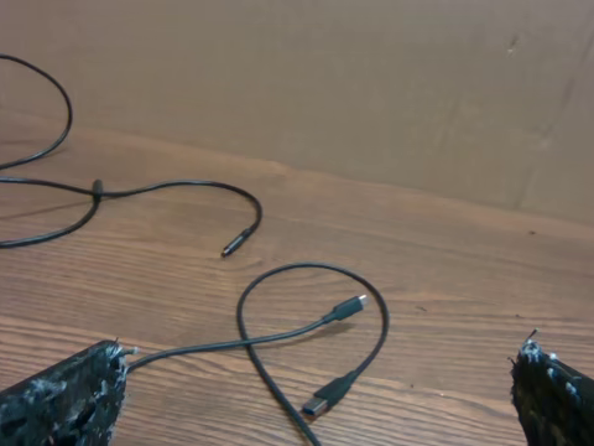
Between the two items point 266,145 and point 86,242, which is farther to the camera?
point 266,145

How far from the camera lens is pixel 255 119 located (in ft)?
1.980

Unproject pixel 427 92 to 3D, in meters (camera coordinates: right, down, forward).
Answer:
(0.185, -0.185, 0.556)

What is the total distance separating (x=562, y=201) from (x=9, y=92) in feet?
2.843

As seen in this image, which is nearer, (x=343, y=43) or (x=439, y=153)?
(x=343, y=43)

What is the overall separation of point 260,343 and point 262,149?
372 mm

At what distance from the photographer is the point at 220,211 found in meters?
0.476

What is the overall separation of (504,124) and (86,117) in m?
0.626

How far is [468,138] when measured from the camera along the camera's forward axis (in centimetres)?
57.9

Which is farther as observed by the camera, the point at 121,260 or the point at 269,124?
the point at 269,124

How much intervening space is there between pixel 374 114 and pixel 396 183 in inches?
4.55

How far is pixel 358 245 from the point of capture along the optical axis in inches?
17.97

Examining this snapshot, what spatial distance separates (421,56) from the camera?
535 mm

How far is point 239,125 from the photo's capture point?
0.611 meters

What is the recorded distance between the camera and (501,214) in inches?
23.19

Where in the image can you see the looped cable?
[386,325]

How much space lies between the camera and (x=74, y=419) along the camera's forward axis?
0.268 feet

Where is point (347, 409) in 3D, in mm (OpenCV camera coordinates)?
(35, 129, 276)
